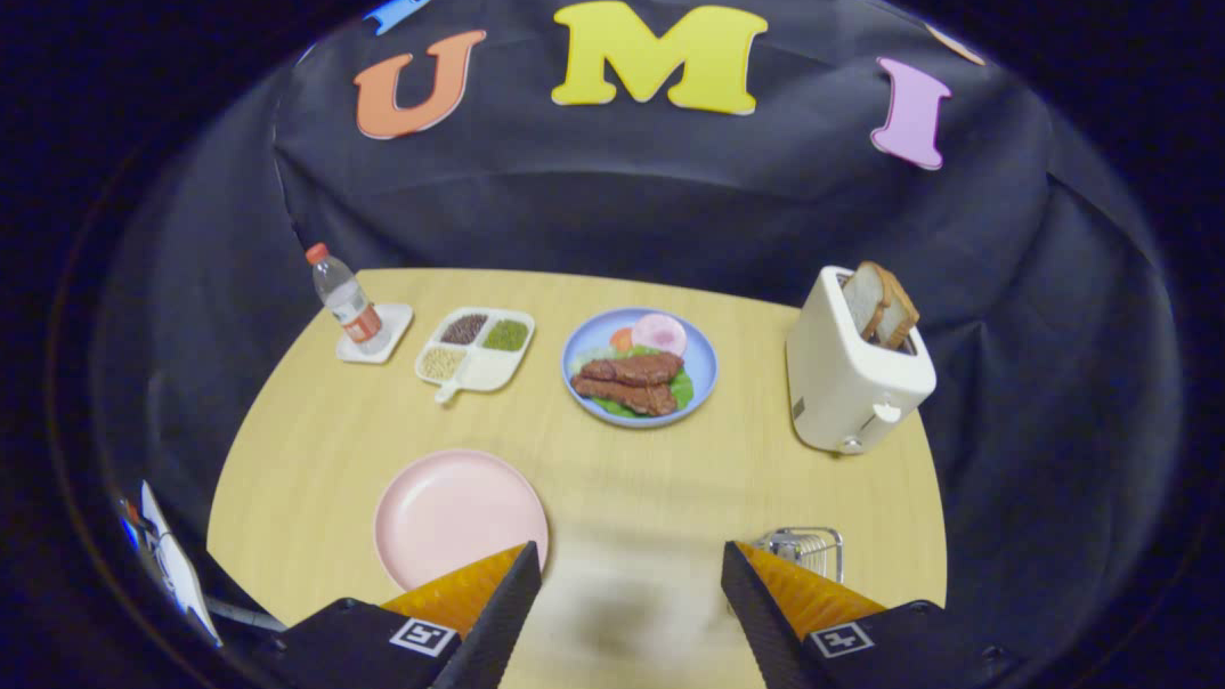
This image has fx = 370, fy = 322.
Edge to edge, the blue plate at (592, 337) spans 210 mm.
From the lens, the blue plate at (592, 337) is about 518 mm away.
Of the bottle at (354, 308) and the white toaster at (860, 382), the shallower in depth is the white toaster.
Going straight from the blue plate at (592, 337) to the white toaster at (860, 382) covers 359 mm.
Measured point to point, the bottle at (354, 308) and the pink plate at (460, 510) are 372 mm apart.
